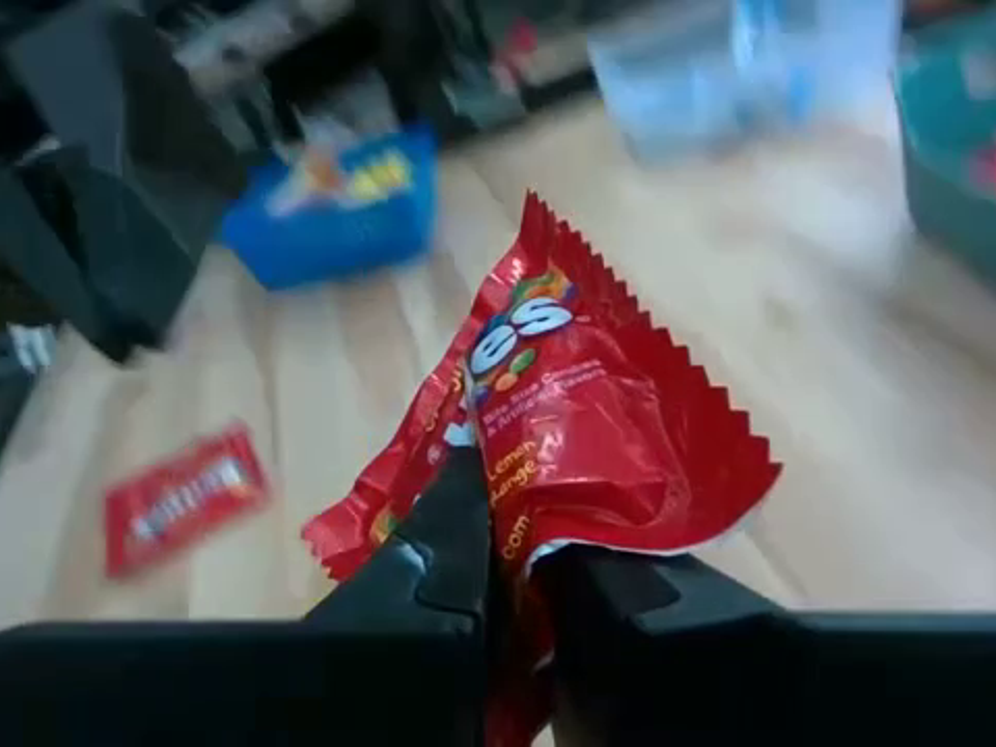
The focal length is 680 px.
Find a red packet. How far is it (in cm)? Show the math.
Location: (167, 507)
Opposite edges: (106, 539), (257, 460)
Size in pixels = √((257 − 106)² + (539 − 460)²) = 170 px
Physical size ≈ 8.3 cm
Depth = focal length × physical size / size in pixels = 680 × 8.3 / 170 = 33.2 cm
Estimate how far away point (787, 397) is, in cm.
28.6
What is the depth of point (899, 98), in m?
0.317
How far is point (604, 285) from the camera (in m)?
0.105
